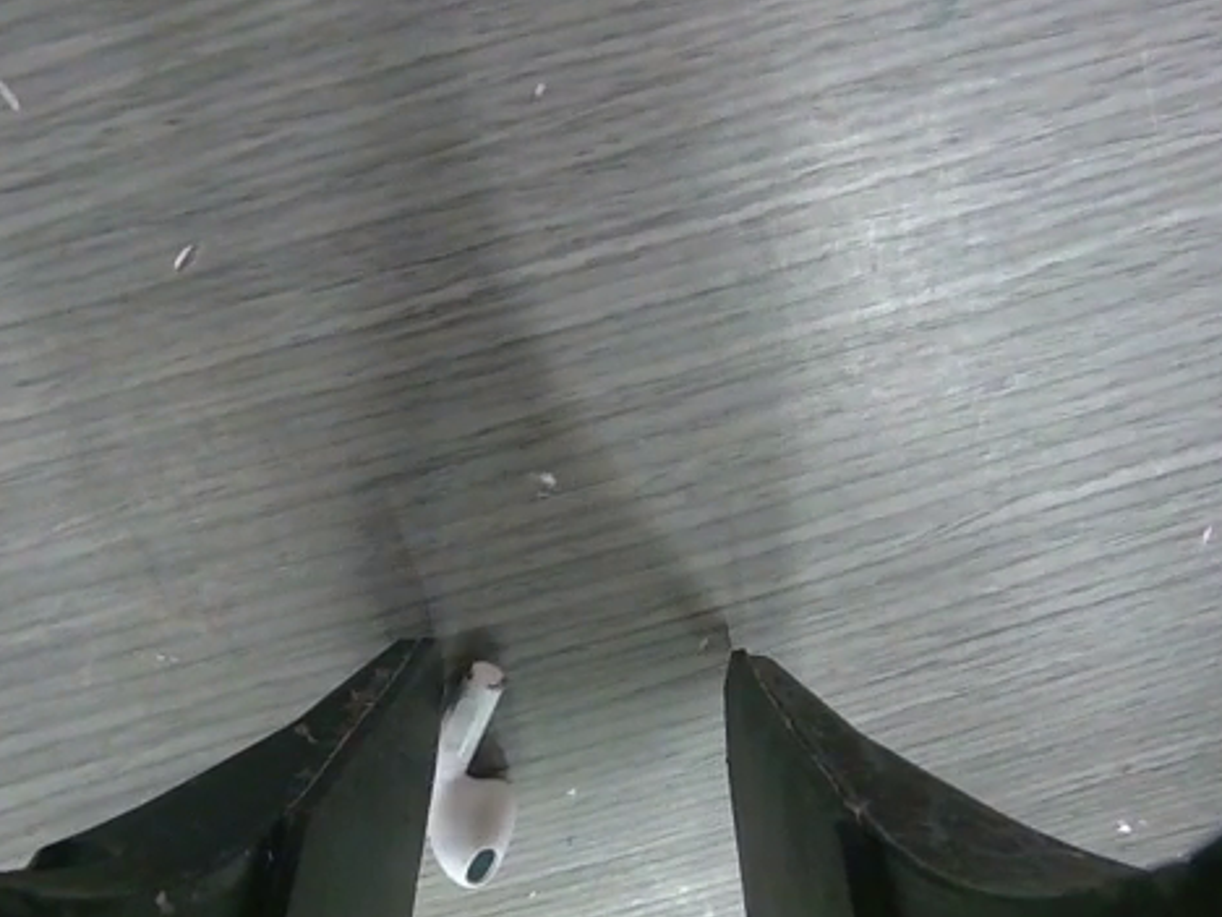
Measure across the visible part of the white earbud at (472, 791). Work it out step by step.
Physical size ≈ 3.2 cm
Endpoints: (472, 664), (472, 886)
Size in pixels = 886 - 664 = 222 px
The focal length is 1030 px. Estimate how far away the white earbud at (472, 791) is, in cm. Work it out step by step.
Distance = focal length · physical size / size in pixels = 1030 · 3.2 / 222 = 14.8 cm
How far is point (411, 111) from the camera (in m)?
0.12
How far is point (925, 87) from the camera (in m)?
0.13
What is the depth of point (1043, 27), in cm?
12.5
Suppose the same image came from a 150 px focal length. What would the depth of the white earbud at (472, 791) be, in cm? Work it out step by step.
Distance = focal length · physical size / size in pixels = 150 · 3.2 / 222 = 2.2 cm
